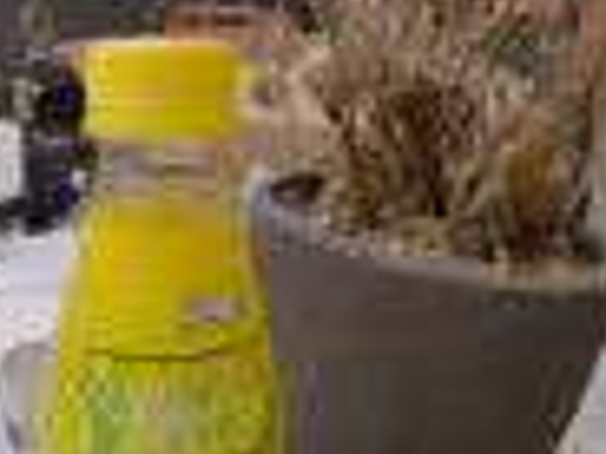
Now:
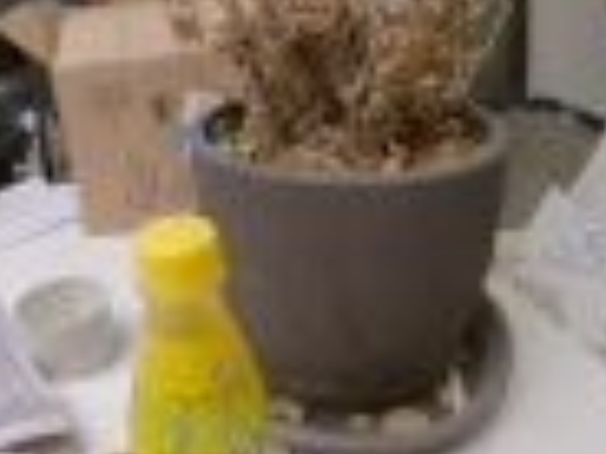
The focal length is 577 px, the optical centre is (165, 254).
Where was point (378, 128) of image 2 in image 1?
[485, 225]
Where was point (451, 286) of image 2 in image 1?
[536, 431]
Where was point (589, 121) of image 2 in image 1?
out of view
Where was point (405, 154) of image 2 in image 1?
[511, 261]
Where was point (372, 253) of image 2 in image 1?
[460, 376]
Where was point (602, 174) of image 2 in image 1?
out of view
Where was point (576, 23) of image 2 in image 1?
out of view
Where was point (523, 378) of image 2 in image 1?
out of view
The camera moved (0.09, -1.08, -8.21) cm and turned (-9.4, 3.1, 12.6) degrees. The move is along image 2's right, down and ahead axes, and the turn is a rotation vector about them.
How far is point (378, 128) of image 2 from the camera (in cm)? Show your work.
Same point in image 1: (485, 225)
Lens distortion: too large to triangulate
Estimated depth ≈ 33.8 cm
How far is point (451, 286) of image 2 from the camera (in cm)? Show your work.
Same point in image 1: (536, 431)
Lens distortion: too large to triangulate
Estimated depth ≈ 32.5 cm
